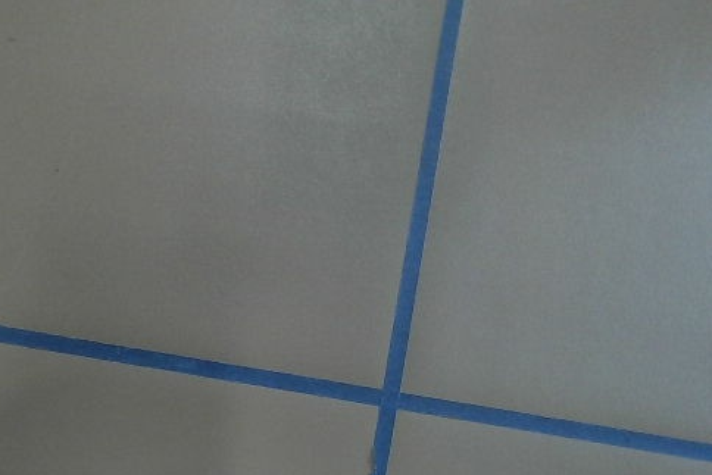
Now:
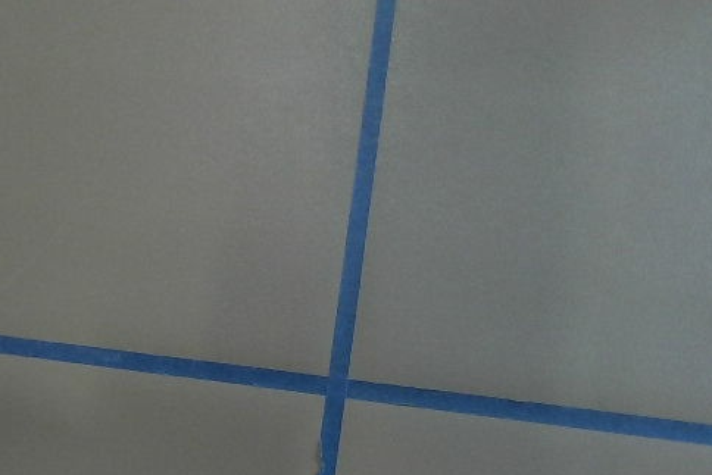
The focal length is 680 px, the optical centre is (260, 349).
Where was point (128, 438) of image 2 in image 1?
[200, 438]
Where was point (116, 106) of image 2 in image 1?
[194, 131]
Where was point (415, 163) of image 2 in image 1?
[465, 203]
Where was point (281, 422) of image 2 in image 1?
[339, 428]
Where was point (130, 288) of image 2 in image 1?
[204, 302]
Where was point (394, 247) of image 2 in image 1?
[445, 277]
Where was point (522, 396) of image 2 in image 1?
[549, 412]
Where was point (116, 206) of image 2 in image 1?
[193, 225]
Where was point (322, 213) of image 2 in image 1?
[382, 243]
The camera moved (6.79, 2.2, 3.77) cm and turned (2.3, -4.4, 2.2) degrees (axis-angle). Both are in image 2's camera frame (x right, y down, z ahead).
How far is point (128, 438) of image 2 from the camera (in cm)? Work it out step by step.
In image 1: (200, 438)
Lens distortion: small
Corrected for the turn = (200, 438) rotated by (-2.3, 4.4, -2.2) degrees = (256, 467)
Shift in x = 256 − 128 = 128 px
Pixels from centre = 256 − 260 = -4 px
Depth = (focal length × move right − pixels from centre × move ahead) / shift = (680 × 6.79 − (-4) × 3.77) / 128 = (4617.2 − (-15.08)) / 128 = 4632.28 / 128 = 36.2 cm
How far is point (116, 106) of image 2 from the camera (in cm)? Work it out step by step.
In image 1: (194, 131)
Lens distortion: small
Corrected for the turn = (194, 131) rotated by (-2.3, 4.4, -2.2) degrees = (239, 163)
Shift in x = 239 − 116 = 123 px
Pixels from centre = 239 − 260 = -21 px
Depth = (focal length × move right − pixels from centre × move ahead) / shift = (680 × 6.79 − (-21) × 3.77) / 123 = (4617.2 − (-79.17)) / 123 = 4696.37 / 123 = 38.2 cm
